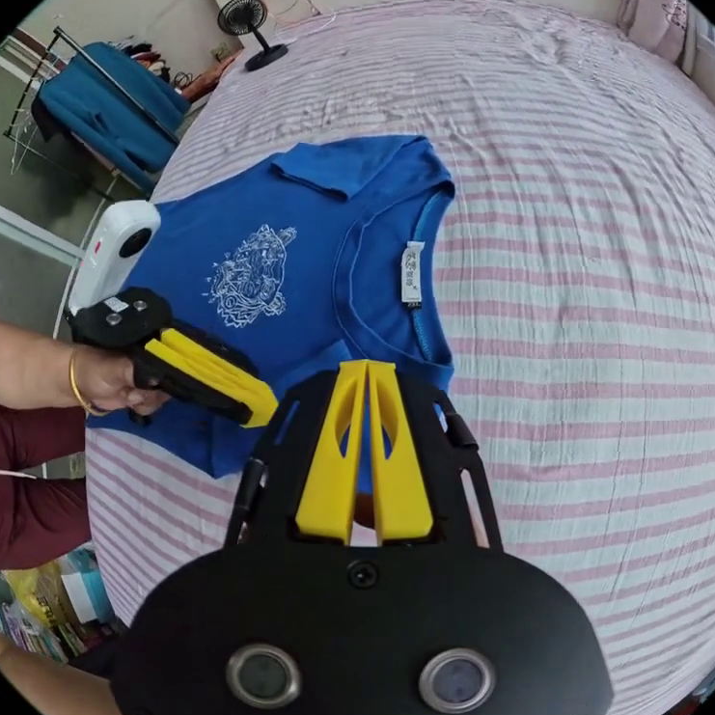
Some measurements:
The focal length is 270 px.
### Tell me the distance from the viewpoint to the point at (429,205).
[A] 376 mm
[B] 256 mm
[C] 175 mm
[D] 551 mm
B

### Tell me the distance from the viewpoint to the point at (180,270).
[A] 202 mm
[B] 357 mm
B

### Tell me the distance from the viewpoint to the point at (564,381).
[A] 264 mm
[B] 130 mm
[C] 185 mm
C

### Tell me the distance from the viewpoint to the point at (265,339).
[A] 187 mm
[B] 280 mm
B

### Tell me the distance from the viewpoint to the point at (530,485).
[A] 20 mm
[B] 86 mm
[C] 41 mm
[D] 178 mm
D

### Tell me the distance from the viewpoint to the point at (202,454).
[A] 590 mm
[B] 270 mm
B

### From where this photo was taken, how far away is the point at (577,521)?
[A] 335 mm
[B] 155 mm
B

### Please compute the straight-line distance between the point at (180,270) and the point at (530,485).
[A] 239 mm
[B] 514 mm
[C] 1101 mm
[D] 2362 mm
B

